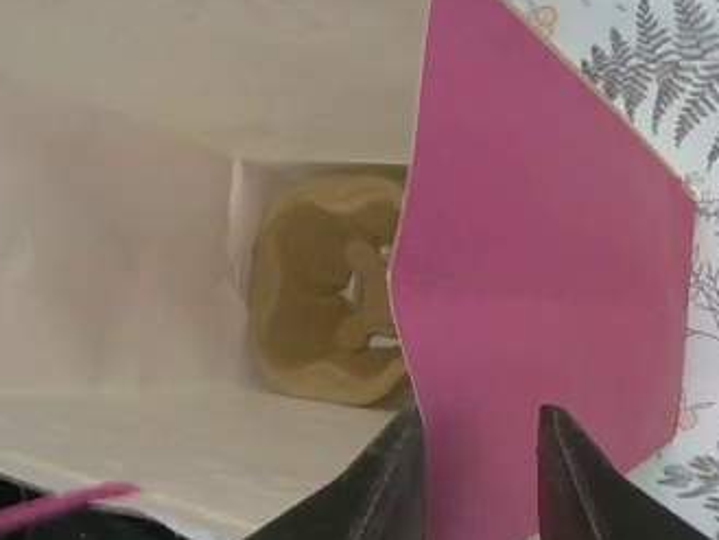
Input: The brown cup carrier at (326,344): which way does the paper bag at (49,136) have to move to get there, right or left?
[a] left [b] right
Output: b
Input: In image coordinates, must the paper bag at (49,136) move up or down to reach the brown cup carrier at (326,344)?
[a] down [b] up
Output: a
